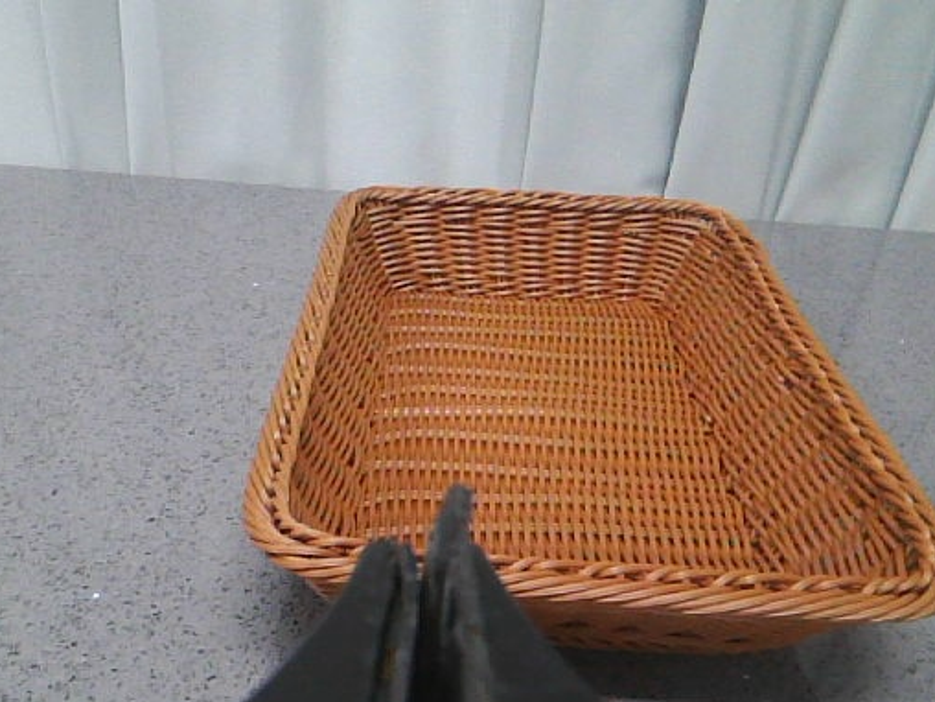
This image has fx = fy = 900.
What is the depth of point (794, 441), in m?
0.40
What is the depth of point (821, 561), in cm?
35.0
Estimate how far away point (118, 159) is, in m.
0.72
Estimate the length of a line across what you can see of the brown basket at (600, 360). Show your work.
Actual span ≈ 24.2 cm
Edge pixels: (272, 403), (884, 437)
Span in pixels = √((884 - 272)² + (437 - 403)²) = 613 px
